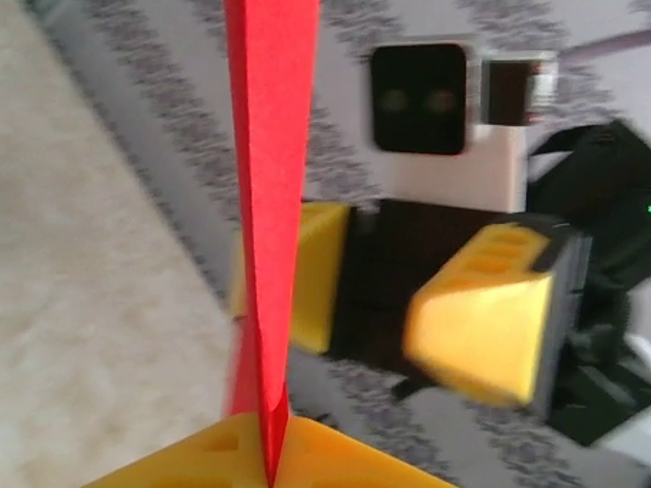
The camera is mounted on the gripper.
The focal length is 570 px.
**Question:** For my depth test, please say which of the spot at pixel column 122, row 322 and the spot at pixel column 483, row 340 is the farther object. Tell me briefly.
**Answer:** My answer is the spot at pixel column 122, row 322.

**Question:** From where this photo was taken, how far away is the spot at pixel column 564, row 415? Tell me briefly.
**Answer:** The depth is 29.9 centimetres.

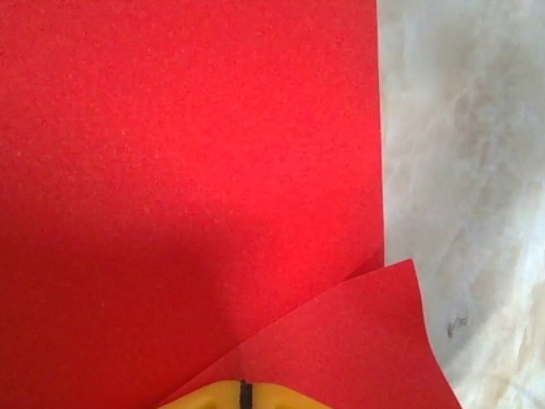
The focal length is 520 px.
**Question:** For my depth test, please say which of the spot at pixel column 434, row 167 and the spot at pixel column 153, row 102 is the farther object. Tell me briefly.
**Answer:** My answer is the spot at pixel column 434, row 167.

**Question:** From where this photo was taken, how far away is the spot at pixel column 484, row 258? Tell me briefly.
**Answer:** The depth is 17.5 centimetres.

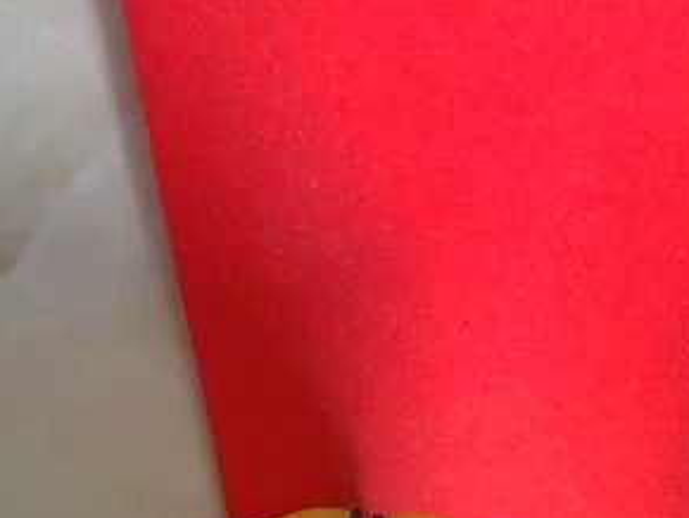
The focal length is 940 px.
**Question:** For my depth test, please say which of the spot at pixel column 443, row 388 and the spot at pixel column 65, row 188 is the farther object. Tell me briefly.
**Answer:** My answer is the spot at pixel column 443, row 388.

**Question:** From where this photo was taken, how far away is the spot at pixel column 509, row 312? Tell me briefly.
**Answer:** The depth is 10.0 centimetres.

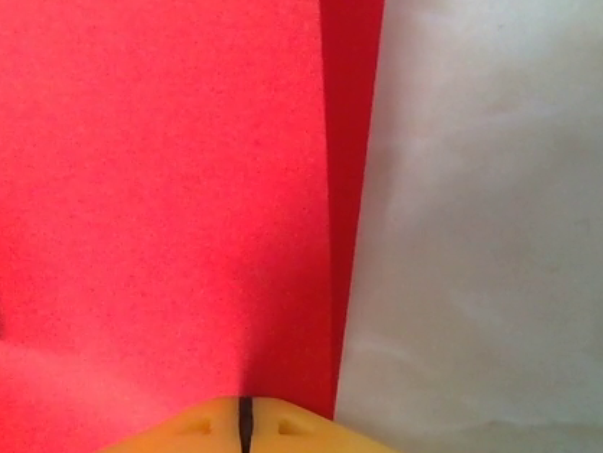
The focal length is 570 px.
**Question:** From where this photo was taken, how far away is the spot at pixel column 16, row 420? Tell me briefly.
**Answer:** The depth is 12.3 centimetres.

